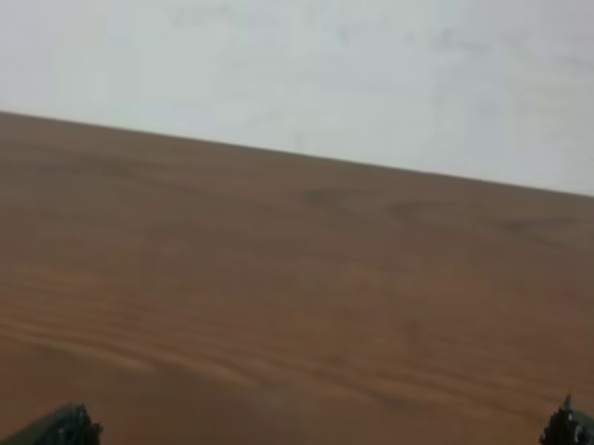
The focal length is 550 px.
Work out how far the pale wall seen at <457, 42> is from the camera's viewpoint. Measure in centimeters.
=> approx. 54.3 cm
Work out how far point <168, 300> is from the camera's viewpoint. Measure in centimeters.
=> approx. 37.6 cm
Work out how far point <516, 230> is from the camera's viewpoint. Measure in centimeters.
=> approx. 51.2 cm
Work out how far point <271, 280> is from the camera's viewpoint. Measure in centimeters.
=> approx. 40.6 cm
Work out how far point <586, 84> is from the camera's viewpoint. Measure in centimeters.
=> approx. 54.6 cm
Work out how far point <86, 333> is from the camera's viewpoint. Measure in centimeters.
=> approx. 34.2 cm
